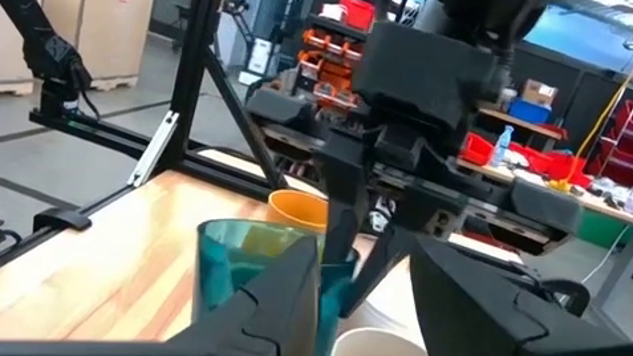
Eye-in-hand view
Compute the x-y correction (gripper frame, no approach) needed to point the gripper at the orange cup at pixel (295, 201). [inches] Move 1.6 in left and 5.1 in down.
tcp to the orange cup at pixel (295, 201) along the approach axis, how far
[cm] The orange cup at pixel (295, 201): 32.8 cm.
